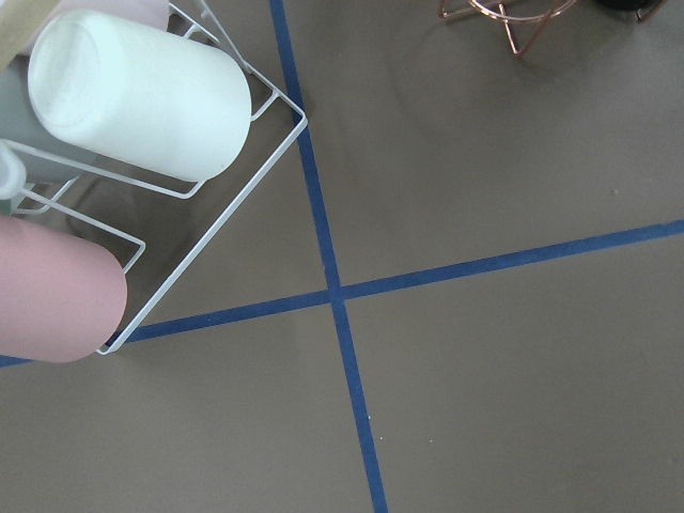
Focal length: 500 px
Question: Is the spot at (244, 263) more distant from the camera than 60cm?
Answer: No.

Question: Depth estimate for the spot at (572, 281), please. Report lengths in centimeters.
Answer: 35cm from the camera.

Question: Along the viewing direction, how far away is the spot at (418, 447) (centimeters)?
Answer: 35cm.

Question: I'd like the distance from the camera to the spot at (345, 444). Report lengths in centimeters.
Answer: Estimated at 35cm.

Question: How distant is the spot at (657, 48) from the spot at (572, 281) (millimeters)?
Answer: ~174mm

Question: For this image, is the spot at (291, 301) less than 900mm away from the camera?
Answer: Yes.

